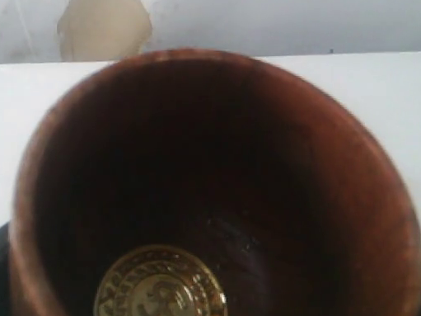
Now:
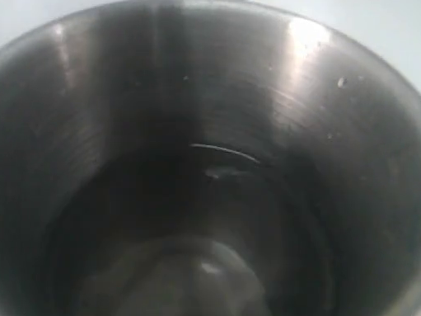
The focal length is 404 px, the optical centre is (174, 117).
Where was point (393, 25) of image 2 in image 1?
out of view
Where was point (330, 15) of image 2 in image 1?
out of view
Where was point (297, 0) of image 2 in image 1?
out of view
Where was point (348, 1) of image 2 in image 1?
out of view
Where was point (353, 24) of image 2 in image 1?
out of view
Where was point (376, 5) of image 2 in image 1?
out of view
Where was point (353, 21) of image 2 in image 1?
out of view
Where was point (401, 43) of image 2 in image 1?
out of view
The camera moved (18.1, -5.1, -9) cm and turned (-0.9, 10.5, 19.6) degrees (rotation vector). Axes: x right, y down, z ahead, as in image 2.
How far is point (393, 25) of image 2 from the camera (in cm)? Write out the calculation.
Match in image 1: out of view, so can't triangulate
Depth by eye ≈ 59.1 cm
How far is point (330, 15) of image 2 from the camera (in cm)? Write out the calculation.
Match in image 1: out of view, so can't triangulate
Depth by eye ≈ 63.8 cm
